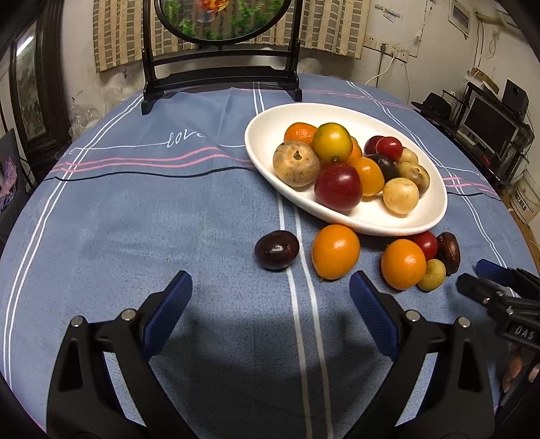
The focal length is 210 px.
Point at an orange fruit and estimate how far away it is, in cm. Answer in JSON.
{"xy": [334, 251], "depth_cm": 13.1}
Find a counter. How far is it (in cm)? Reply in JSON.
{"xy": [135, 208], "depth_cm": 17.1}
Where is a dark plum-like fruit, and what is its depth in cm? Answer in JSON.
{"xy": [277, 250], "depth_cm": 13.5}
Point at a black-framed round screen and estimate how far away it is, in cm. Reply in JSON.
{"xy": [221, 75], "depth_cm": 39.2}
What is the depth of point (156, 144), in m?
0.25
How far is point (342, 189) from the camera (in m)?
0.16
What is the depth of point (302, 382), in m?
0.10
